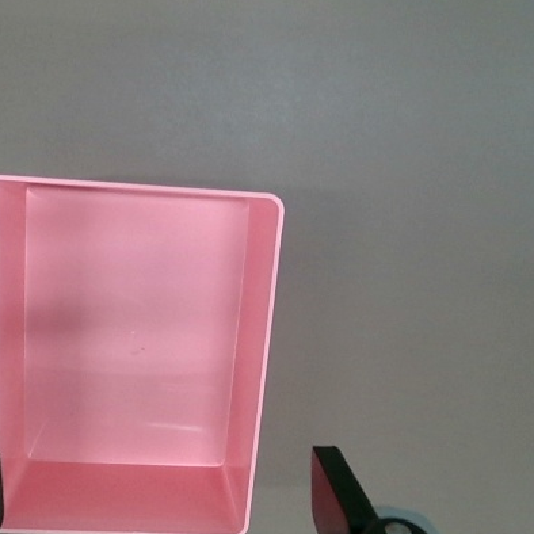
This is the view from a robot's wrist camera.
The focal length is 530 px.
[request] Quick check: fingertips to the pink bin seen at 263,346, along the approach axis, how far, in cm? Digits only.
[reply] 28.7
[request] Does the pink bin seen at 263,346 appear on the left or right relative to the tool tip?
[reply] right
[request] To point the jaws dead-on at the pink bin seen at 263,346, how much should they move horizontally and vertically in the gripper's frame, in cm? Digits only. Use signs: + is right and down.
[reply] (7.6, 4.4)
